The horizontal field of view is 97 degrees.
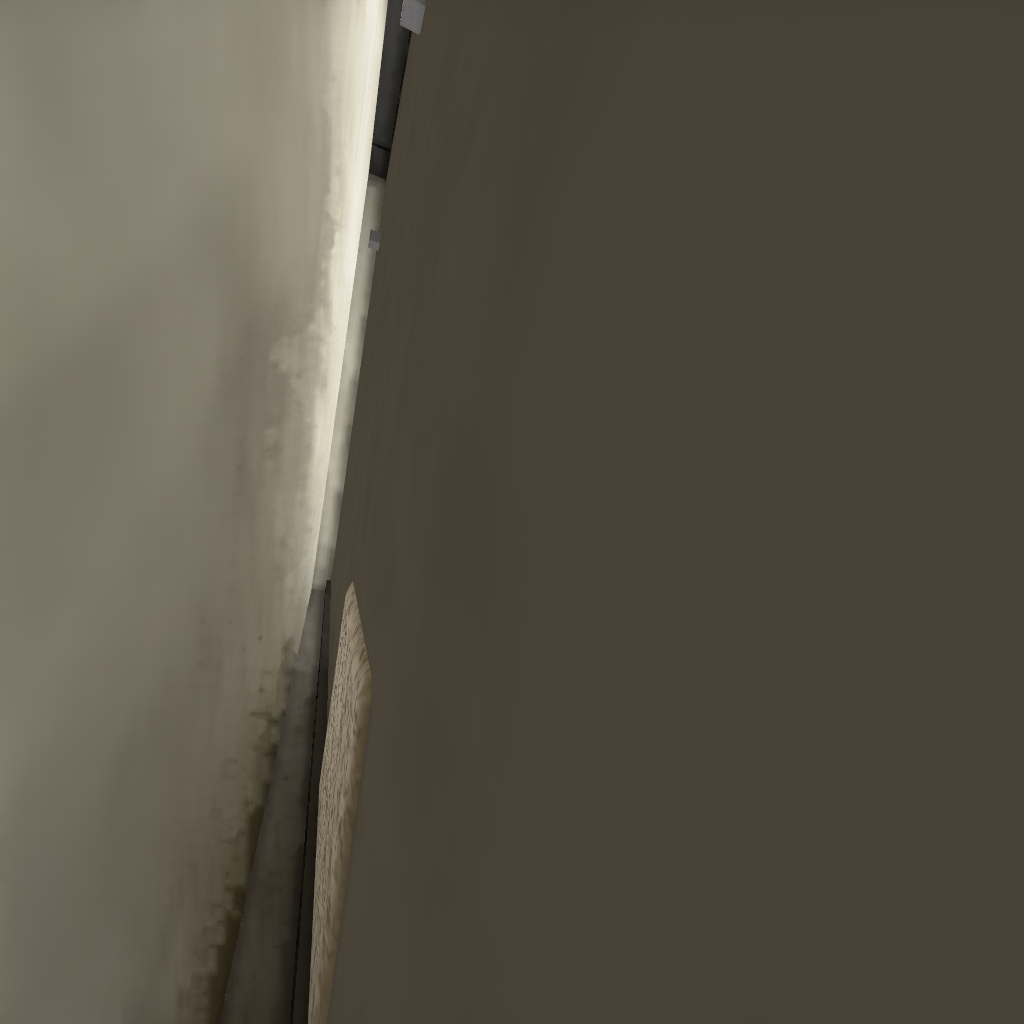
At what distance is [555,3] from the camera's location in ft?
1.18

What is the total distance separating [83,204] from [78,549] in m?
0.12

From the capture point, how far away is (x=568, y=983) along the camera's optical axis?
185 millimetres

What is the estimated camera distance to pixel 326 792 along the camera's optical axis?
131.7cm

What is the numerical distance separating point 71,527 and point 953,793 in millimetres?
259

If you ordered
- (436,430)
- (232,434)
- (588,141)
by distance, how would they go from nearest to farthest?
1. (588,141)
2. (232,434)
3. (436,430)

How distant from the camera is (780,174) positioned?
13.9 cm

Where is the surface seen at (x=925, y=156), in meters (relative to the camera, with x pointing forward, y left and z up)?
(0.103, -0.094, 0.081)

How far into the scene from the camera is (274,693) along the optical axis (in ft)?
4.49

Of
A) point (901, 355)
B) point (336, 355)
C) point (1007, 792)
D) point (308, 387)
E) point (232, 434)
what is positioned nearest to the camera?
point (1007, 792)

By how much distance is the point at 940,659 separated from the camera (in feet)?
0.29

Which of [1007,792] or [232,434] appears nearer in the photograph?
[1007,792]

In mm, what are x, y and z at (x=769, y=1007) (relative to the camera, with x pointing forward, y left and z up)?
(110, -63, -122)

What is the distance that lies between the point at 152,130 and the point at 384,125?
5.83 m

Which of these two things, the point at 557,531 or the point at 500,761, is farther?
the point at 500,761

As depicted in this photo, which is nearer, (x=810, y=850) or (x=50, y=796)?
(x=810, y=850)

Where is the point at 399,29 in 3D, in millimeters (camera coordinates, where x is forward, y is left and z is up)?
(3561, 891, 3823)

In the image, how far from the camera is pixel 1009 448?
84 millimetres

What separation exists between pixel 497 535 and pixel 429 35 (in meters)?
2.23

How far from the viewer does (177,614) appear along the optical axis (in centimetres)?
30.1

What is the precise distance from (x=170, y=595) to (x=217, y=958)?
0.98 metres

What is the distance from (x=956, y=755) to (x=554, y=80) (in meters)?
0.45

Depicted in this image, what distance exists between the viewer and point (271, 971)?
3.799ft
